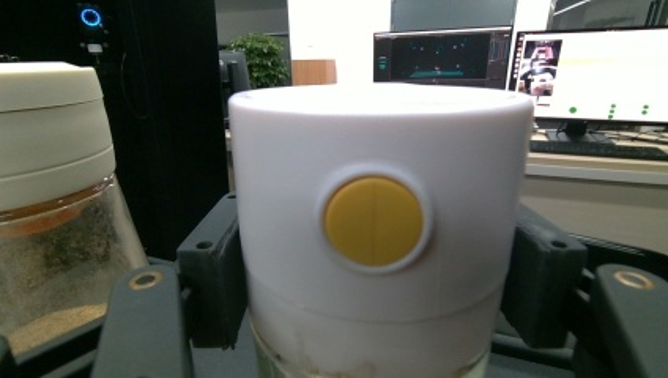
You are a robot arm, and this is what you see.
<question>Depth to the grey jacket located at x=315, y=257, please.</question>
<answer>not visible</answer>
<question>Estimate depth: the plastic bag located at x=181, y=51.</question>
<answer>not visible</answer>
